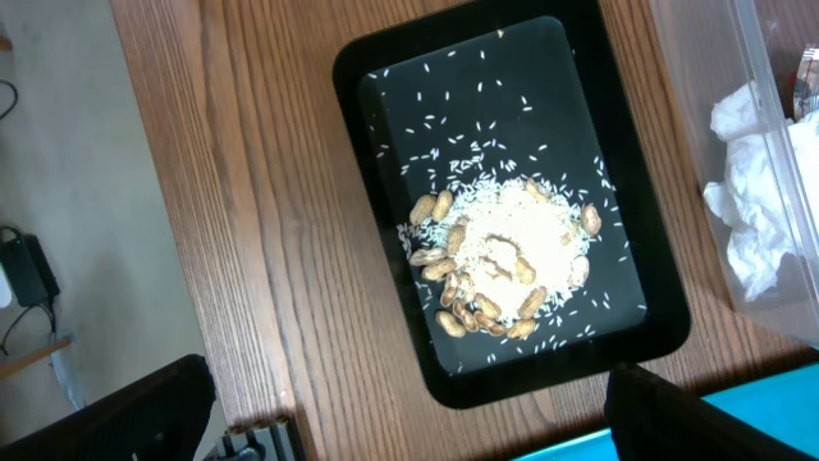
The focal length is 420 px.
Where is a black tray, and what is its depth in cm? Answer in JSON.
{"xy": [550, 59], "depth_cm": 31.7}
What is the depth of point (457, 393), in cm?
31.8
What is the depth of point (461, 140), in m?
0.32
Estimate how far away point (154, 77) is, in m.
0.34
